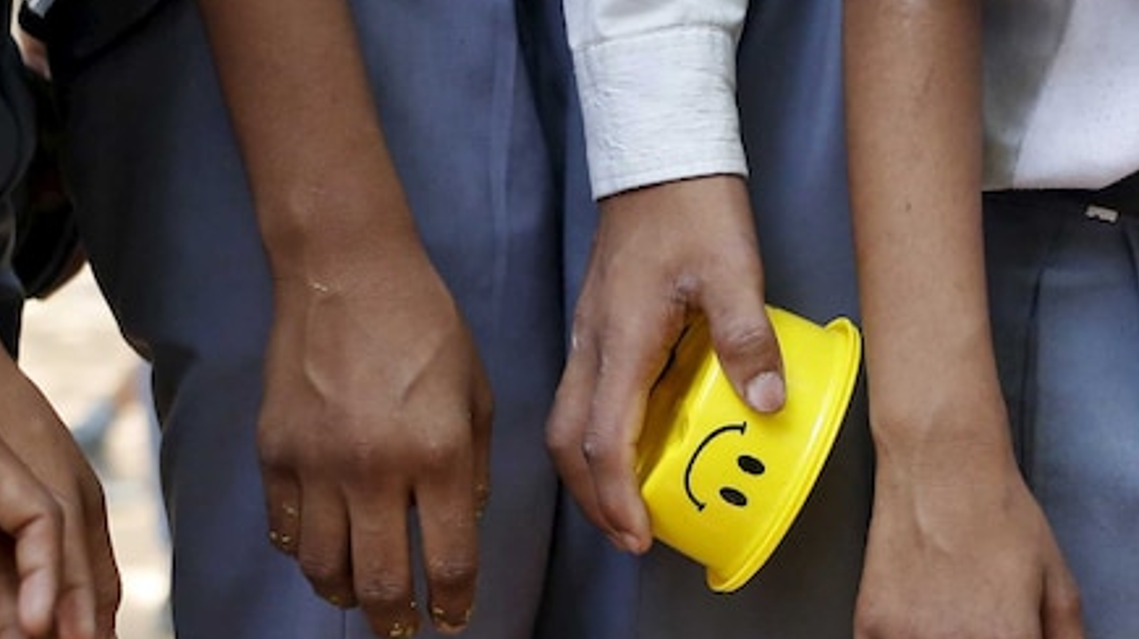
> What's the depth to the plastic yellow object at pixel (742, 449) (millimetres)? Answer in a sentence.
The estimated depth of the plastic yellow object at pixel (742, 449) from the camera is 1256 millimetres.
